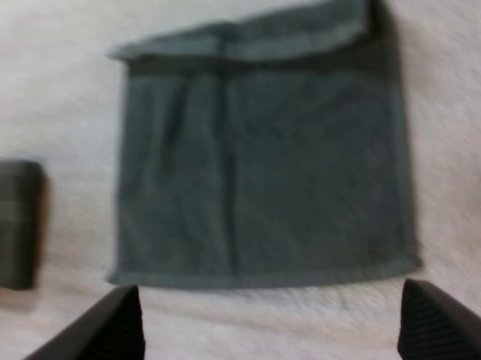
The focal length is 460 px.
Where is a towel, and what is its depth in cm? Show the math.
Pixel: (263, 166)
Edges: (241, 20), (265, 287)
Apparent size = √((265 − 241)² + (287 − 20)²) = 268 px
True size ≈ 22.5 cm
Depth = focal length × true size / apparent size = 460 × 22.5 / 268 = 38.6 cm
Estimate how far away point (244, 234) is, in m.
0.376
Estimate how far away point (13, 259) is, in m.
0.511
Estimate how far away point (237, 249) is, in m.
0.380
